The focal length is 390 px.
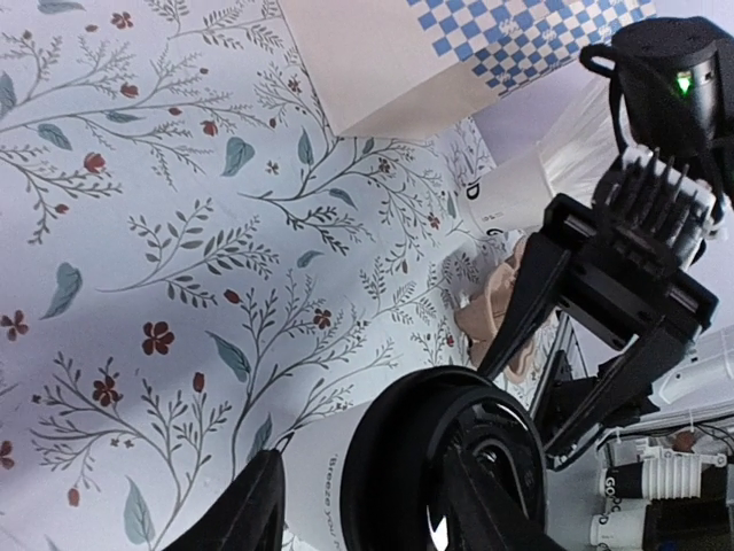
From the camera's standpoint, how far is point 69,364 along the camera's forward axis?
0.130 m

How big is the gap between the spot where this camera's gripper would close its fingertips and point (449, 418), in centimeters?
3.4

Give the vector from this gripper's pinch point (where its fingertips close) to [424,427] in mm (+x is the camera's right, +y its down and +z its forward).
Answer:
(18, -4, 18)

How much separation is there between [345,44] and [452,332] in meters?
0.261

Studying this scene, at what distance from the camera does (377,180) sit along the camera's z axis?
325mm

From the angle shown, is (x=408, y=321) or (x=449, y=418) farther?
(x=408, y=321)

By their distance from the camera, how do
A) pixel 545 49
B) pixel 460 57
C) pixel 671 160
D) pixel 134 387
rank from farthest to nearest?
pixel 545 49 → pixel 460 57 → pixel 134 387 → pixel 671 160

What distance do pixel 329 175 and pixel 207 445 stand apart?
202mm

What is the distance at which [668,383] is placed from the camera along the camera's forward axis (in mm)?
342

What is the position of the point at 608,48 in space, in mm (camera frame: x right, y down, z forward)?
(122, -110, 148)

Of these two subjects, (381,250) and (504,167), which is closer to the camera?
(381,250)

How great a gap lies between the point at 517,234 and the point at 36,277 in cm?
55.9

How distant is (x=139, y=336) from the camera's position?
0.158 metres

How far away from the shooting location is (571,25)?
0.255 metres

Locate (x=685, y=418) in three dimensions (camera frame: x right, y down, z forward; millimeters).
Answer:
(616, 284, 536)

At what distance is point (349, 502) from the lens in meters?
0.102

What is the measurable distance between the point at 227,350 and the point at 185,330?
0.082ft

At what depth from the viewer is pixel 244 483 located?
0.074 metres

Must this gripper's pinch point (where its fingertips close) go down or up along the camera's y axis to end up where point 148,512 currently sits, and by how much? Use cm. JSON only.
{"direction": "down", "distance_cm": 5.6}

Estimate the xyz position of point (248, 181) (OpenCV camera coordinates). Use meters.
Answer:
(-0.070, -0.054, 0.228)

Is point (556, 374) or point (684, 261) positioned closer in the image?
point (684, 261)

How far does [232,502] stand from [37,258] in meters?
0.142

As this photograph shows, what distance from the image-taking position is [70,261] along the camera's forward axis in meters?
0.141

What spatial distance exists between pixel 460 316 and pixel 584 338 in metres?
0.457

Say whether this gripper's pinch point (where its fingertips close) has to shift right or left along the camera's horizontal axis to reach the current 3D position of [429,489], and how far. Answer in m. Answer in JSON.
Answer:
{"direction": "right", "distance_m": 0.019}

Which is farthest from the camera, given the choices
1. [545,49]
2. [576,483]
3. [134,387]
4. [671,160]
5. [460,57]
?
[576,483]

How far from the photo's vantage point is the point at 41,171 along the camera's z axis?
13.7cm
